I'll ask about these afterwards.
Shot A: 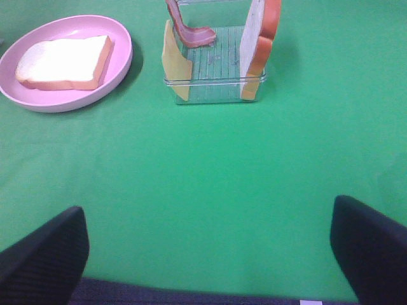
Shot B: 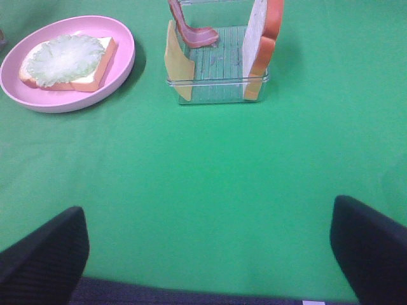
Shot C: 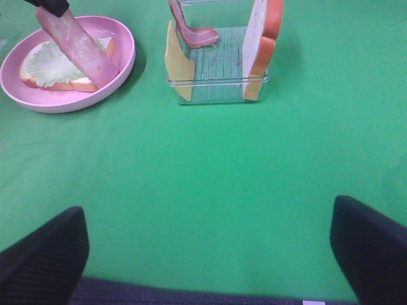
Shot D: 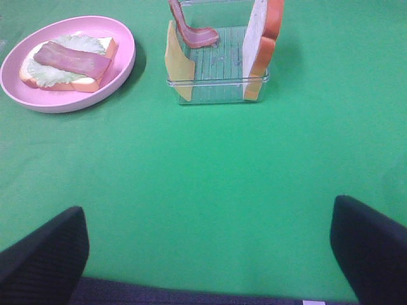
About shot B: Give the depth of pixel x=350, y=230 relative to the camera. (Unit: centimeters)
Pixel x=350, y=230 appears at a camera distance of 10.6cm.
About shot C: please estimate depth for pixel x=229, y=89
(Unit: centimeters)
The depth at pixel x=229, y=89 is 41.3cm.
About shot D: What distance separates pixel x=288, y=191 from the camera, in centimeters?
The range from the camera to pixel x=288, y=191 is 35.4cm.
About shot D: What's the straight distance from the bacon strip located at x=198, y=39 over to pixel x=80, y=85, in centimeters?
Measured point to point, the bacon strip located at x=198, y=39 and pixel x=80, y=85 are 19.4cm apart.
